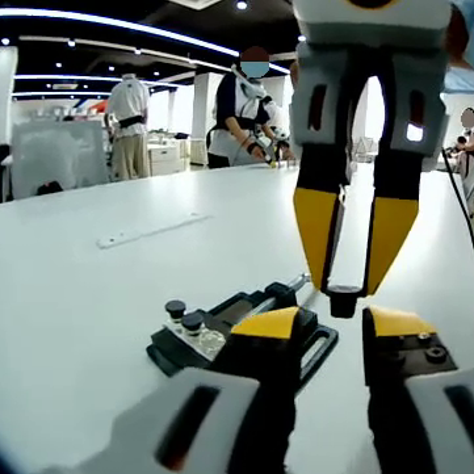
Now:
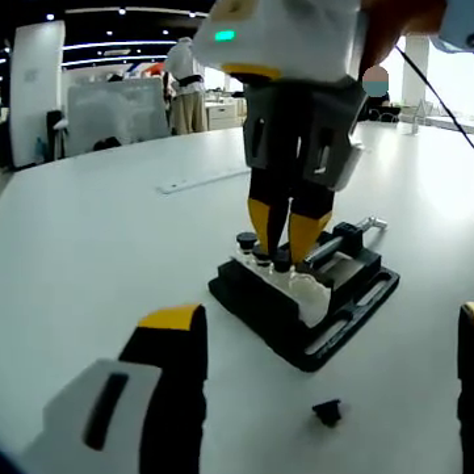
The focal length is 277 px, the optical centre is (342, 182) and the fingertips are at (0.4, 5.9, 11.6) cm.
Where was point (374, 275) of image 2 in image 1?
[312, 333]
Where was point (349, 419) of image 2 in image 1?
out of view
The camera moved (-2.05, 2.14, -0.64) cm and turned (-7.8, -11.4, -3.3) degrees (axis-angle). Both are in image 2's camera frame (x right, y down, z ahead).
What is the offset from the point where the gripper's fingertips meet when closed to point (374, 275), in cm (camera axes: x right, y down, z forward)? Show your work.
Match in image 1: (312, 333)
Lens distortion: too large to triangulate
Depth by eye ≈ 27.8 cm
Right of the camera ≈ 3.5 cm
Down from the camera ≈ 9.7 cm
From the fingertips = (right, down, depth) - fingertips = (3.5, 9.7, 27.8) - (0.4, 5.9, 11.6) = (3.1, 3.8, 16.2) cm
Would the fingertips close on that exact spot? no
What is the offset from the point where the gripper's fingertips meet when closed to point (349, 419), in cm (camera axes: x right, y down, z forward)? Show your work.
Match in image 1: out of view, so can't triangulate
Depth by eye ≈ 13.3 cm
Right of the camera ≈ 0.5 cm
Down from the camera ≈ 15.7 cm
From the fingertips = (right, down, depth) - fingertips = (0.5, 15.7, 13.3) - (0.4, 5.9, 11.6) = (0.1, 9.8, 1.7) cm
Would the fingertips close on that exact spot? no
